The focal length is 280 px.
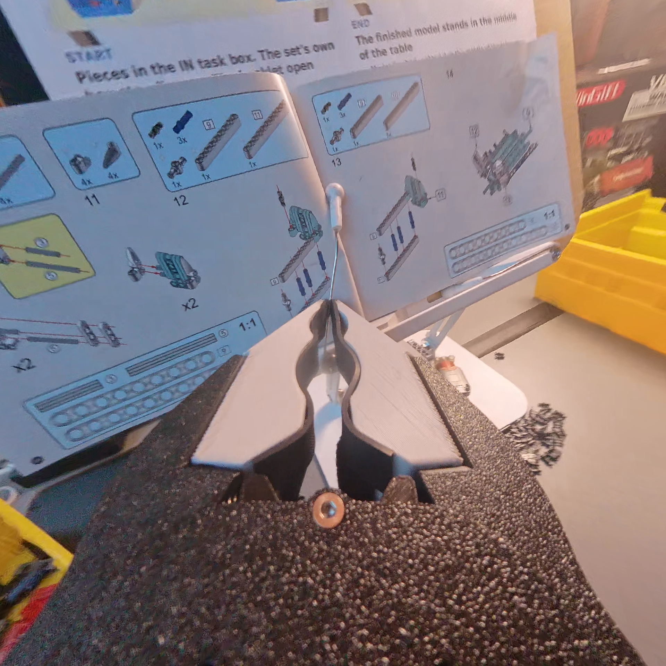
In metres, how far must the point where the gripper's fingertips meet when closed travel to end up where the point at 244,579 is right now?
0.122

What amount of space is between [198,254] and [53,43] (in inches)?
3.68

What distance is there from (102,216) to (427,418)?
0.482 feet

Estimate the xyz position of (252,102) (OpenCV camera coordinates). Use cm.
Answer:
(-3.8, -10.8, 13.1)

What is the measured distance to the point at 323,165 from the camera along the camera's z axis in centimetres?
14.9

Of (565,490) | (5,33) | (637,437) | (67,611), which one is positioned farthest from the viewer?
(637,437)

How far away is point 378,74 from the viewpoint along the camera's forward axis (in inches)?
6.15

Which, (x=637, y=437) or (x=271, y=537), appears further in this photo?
(x=637, y=437)

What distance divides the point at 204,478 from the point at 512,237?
0.234 metres

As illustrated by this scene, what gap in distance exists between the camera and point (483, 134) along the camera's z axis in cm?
18.3

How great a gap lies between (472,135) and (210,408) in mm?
219

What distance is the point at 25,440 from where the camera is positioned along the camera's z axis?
0.120 metres

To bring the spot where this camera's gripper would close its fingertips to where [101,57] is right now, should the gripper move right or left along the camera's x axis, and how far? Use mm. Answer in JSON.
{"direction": "left", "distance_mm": 96}

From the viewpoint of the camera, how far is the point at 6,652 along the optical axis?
19.5 centimetres

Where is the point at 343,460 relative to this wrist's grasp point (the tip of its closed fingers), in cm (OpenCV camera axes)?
(1.0, 13.3, 10.7)

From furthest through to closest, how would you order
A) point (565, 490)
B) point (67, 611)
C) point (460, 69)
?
point (565, 490) > point (460, 69) > point (67, 611)

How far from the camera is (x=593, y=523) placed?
0.683 feet

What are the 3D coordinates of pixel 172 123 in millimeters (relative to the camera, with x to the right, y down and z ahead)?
(-69, -91, 121)

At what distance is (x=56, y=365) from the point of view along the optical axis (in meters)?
0.116

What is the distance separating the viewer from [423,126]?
0.168m

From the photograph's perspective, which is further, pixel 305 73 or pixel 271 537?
pixel 305 73

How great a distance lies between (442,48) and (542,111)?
0.089 m

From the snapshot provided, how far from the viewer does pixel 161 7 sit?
122 millimetres

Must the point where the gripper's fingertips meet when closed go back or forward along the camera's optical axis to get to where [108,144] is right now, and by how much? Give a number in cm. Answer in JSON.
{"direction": "back", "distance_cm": 3.9}

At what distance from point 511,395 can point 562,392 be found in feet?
0.168

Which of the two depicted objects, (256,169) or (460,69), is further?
(460,69)

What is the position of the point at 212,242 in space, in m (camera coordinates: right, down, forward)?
(-0.057, -0.043, 0.132)
